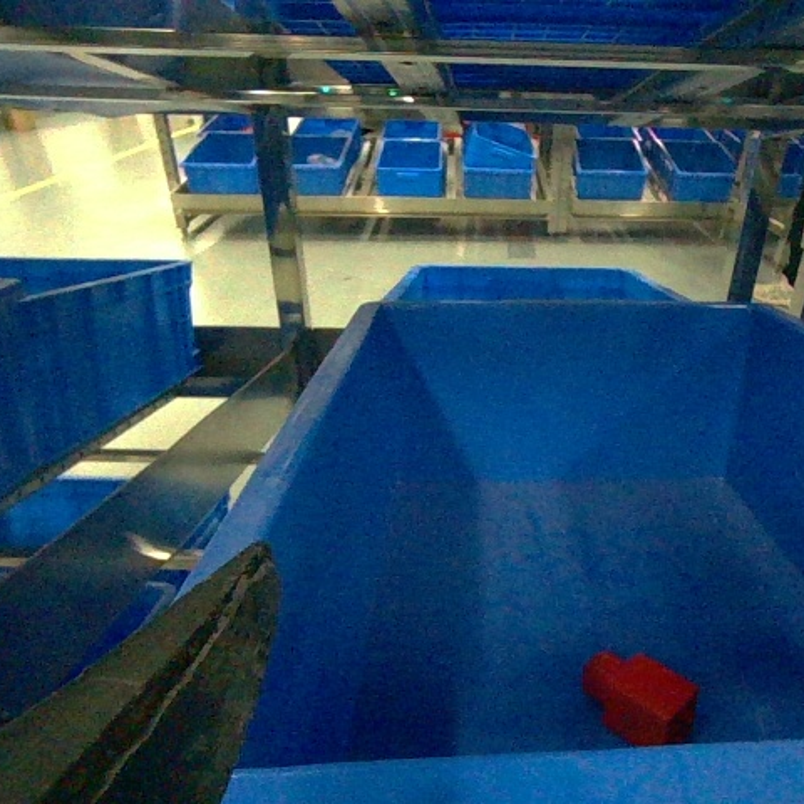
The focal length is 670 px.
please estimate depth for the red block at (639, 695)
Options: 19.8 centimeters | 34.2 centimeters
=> 34.2 centimeters
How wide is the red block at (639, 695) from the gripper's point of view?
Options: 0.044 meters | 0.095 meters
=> 0.044 meters
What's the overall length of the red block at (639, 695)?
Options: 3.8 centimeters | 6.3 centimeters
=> 6.3 centimeters
